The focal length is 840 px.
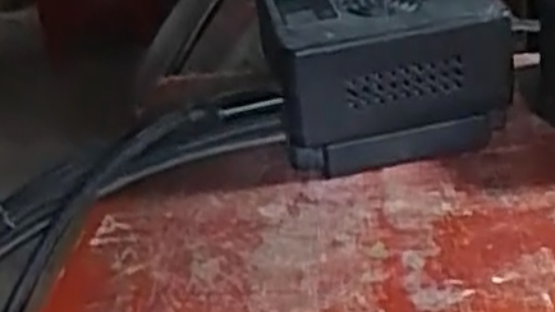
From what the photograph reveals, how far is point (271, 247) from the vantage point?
0.261 metres

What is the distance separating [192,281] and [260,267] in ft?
0.066

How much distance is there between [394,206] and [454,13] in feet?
0.215

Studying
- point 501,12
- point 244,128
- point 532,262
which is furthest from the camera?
point 244,128

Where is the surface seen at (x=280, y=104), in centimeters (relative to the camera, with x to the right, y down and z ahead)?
(0.1, -1.7, 28.7)

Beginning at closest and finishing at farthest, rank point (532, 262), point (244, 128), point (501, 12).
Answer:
point (532, 262) → point (501, 12) → point (244, 128)

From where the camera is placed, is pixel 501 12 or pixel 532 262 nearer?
pixel 532 262

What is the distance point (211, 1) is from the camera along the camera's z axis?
1511 mm

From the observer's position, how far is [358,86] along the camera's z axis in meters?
0.274

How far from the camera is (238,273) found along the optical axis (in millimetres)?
253

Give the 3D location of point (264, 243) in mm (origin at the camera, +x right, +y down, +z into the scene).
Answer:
(-4, 27, 262)

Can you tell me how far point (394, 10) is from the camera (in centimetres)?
27.7

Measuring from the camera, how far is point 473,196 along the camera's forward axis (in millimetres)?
265

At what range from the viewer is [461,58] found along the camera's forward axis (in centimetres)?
26.7

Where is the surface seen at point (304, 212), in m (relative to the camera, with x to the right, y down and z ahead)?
(0.009, 0.018, 0.273)

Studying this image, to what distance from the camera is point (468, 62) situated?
0.267 meters

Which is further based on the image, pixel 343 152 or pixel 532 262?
pixel 343 152

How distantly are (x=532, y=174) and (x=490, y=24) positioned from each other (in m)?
0.052

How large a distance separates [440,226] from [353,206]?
1.21 inches

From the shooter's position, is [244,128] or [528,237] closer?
[528,237]

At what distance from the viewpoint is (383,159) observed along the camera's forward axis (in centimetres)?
28.6

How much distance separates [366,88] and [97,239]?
9.8 centimetres

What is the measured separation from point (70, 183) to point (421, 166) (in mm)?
124
